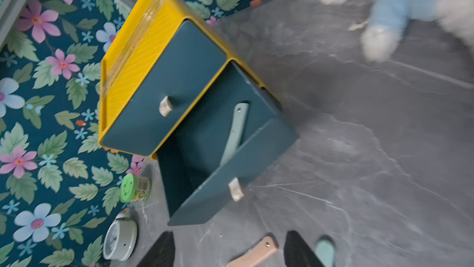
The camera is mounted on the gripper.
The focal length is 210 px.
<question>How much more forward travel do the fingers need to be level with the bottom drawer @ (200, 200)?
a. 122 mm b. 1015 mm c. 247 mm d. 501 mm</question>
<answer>a</answer>
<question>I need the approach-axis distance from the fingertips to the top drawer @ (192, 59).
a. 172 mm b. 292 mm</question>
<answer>a</answer>
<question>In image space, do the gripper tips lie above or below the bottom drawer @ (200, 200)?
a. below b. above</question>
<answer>a</answer>
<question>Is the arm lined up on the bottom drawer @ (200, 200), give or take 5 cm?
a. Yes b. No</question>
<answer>b</answer>
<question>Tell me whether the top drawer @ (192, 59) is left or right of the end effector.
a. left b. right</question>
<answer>a</answer>
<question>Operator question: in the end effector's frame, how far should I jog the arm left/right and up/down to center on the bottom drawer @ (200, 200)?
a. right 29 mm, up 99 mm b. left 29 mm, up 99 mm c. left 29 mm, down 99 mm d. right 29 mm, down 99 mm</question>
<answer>c</answer>
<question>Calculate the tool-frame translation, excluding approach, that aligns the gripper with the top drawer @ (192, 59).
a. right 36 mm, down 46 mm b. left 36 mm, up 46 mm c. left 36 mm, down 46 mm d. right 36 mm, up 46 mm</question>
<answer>b</answer>
